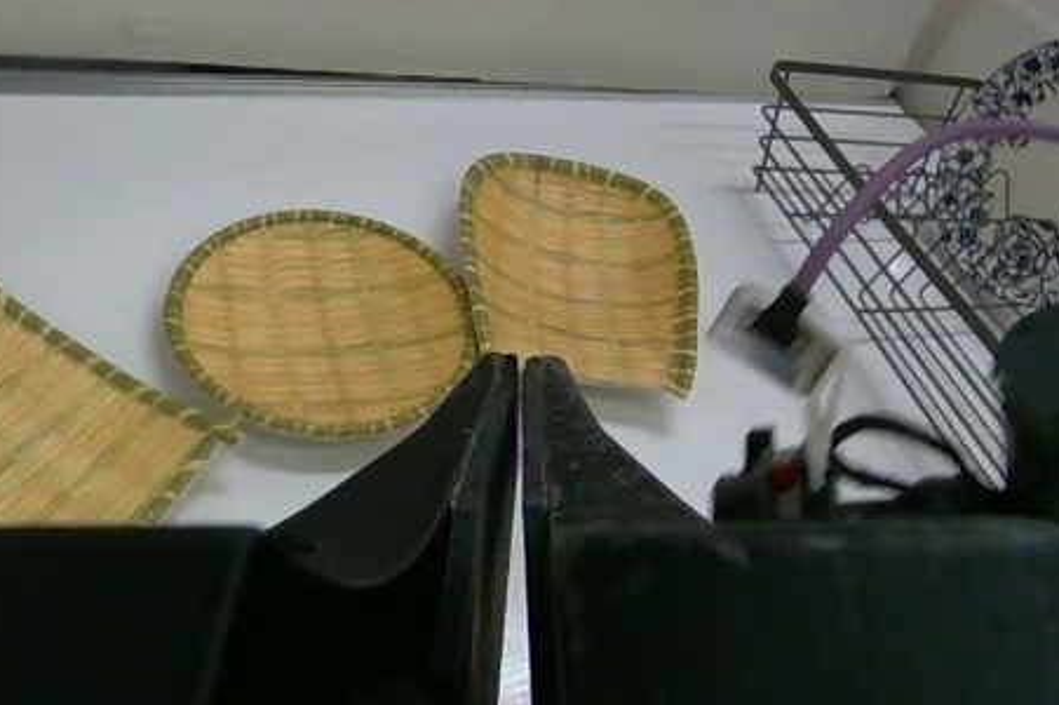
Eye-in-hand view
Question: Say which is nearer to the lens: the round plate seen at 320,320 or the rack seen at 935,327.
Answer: round plate

